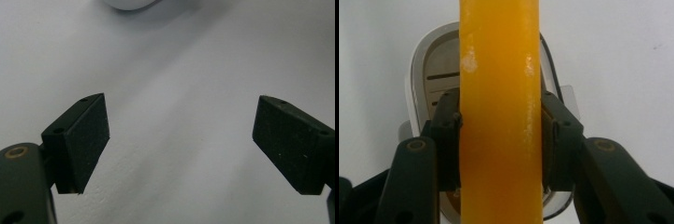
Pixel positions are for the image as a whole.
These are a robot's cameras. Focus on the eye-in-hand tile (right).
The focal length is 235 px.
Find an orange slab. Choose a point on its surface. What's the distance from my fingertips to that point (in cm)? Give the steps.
Where the fingertips would meet: pixel (494, 112), depth: about 11.2 cm
Orange slab: pixel (501, 62), depth: about 8.1 cm
Ahead = object depth - fingertip depth = 8.1 - 11.2 = -3.1 cm
Right of the fingertips: about 0.0 cm
Down from the fingertips: about -1.9 cm
Total distance = sqrt(ahead^2 + right^2 + down^2) = sqrt((-3.1)^2 + 0.0^2 + (-1.9)^2) = 3.6 cm
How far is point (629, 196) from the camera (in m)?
0.05
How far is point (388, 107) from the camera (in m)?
0.18
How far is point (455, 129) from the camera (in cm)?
7.8
